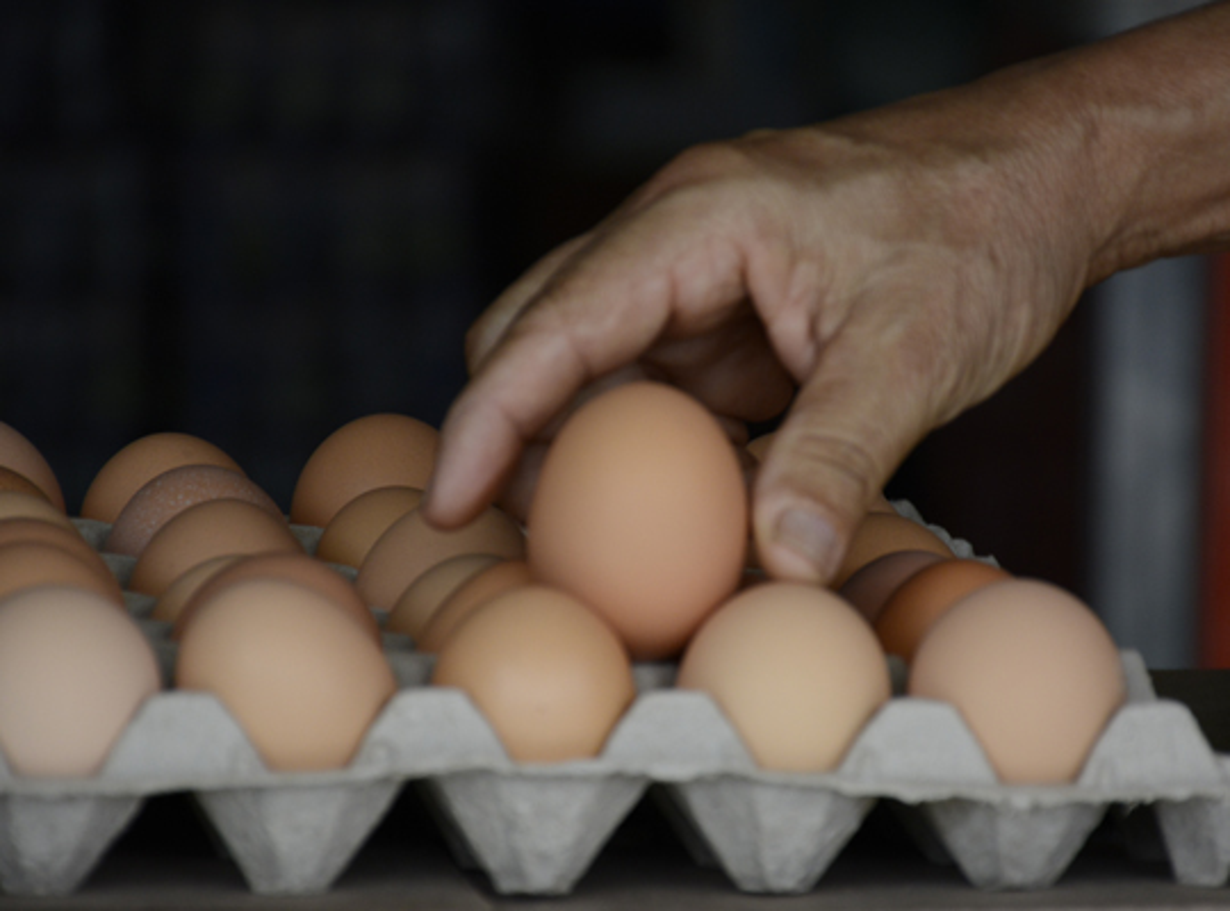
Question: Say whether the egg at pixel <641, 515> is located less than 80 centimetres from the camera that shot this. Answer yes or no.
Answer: Yes

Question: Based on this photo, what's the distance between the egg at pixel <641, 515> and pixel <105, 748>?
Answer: 11.7 centimetres

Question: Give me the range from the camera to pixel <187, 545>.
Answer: 51.5 centimetres

